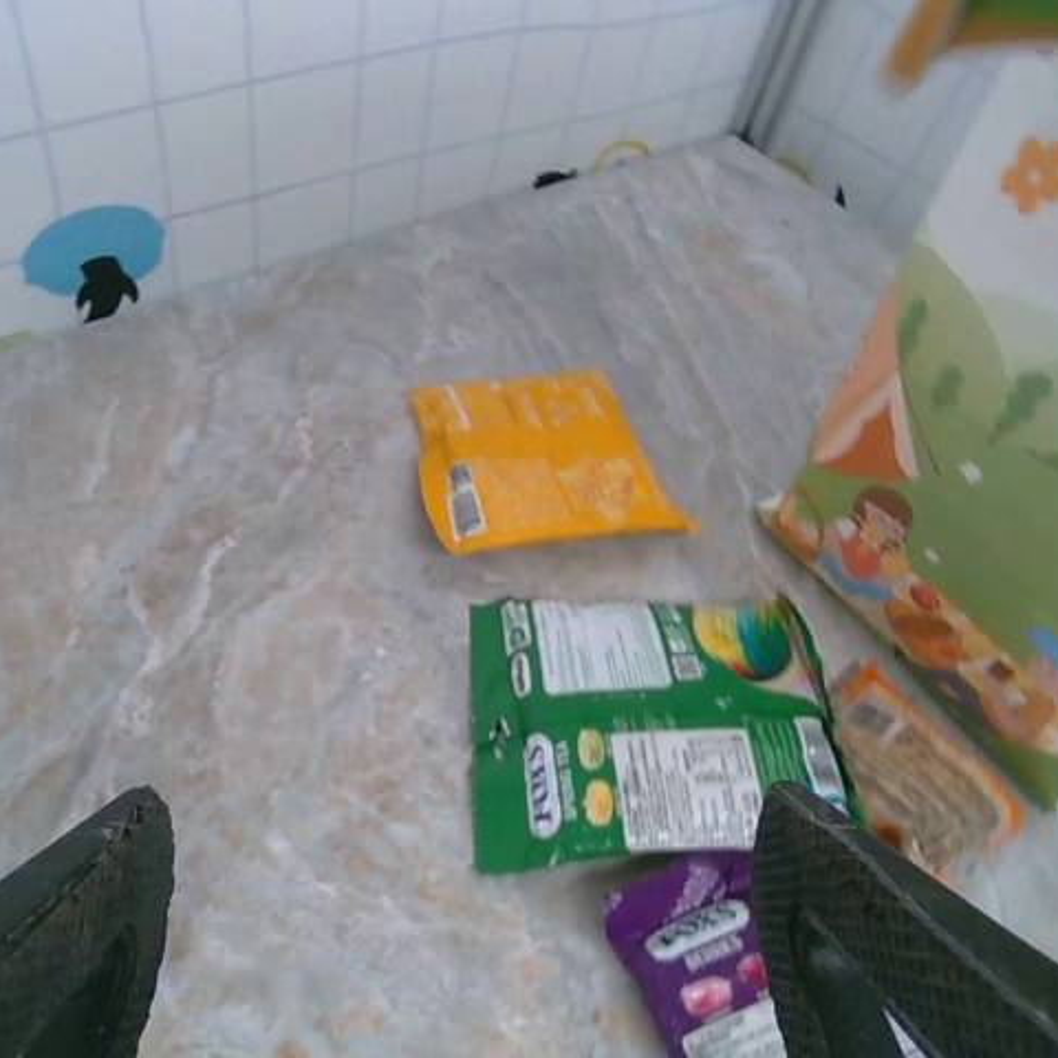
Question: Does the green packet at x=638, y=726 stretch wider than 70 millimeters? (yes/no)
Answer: yes

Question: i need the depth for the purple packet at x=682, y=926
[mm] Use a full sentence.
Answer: From the look of it, the purple packet at x=682, y=926 is 336 millimeters from the camera.

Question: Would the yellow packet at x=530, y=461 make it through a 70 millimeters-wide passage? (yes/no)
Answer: no

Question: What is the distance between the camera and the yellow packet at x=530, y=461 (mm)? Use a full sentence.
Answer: The yellow packet at x=530, y=461 is at a depth of 474 millimeters.

